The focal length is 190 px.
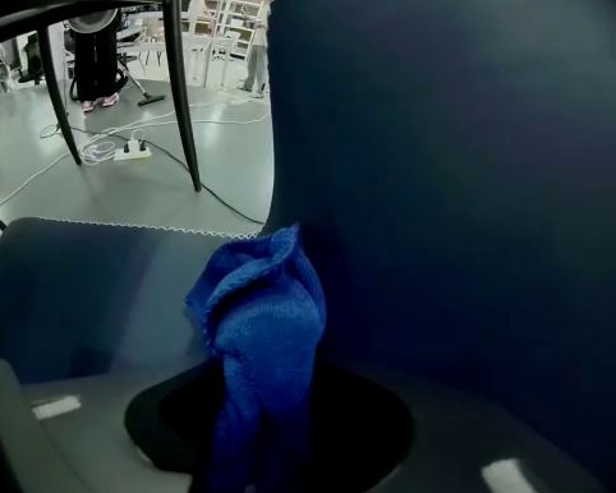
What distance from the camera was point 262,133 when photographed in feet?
4.303

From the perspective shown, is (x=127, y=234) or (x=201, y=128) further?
(x=201, y=128)

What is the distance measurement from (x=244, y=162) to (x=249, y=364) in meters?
1.150

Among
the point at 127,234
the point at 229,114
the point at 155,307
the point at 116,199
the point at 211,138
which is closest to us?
the point at 155,307

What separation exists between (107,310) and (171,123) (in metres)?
1.396

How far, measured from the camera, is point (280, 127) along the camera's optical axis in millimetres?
119

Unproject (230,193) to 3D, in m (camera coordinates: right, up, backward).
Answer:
(-0.360, 0.258, -0.855)

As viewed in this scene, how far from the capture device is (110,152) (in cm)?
64.2

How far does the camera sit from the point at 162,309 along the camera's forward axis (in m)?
0.141

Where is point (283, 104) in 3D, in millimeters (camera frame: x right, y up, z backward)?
(-13, 91, -108)

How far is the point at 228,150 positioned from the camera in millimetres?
1029

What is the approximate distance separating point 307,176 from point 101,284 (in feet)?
0.717

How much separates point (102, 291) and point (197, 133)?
1.260 metres

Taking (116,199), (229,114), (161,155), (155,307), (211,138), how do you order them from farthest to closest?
(229,114), (211,138), (161,155), (116,199), (155,307)

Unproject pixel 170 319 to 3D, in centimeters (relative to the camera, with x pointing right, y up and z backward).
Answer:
(-12.2, -6.6, -13.8)

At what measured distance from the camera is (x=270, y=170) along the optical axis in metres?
1.092

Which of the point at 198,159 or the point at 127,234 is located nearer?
the point at 127,234

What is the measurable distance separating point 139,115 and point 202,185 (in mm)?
906

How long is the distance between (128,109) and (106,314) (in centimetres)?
172.5

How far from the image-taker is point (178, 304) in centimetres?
15.0

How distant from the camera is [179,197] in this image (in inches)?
27.46

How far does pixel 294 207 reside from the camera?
131 mm

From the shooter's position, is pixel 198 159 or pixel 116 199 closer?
pixel 116 199
